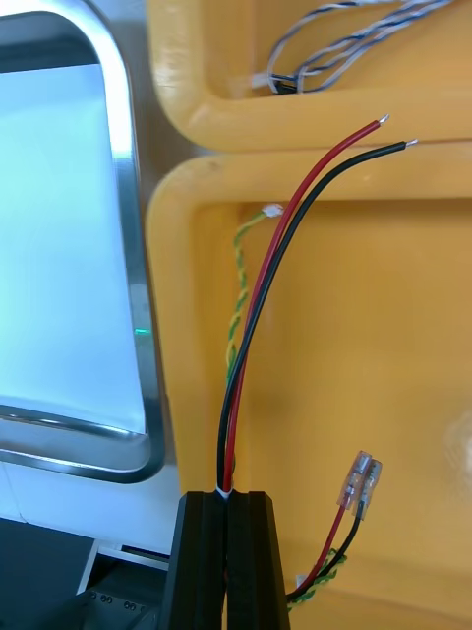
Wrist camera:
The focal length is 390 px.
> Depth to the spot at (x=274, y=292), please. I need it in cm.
Around 20.5 centimetres.
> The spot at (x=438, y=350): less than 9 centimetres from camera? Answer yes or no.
No.
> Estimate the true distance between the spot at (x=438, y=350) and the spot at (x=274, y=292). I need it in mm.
Around 87 millimetres.
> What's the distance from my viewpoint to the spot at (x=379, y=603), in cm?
Around 26.3 centimetres.
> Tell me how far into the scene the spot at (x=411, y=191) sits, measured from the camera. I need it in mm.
Around 115 millimetres.
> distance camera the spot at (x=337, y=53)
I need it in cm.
Around 15.9 centimetres.
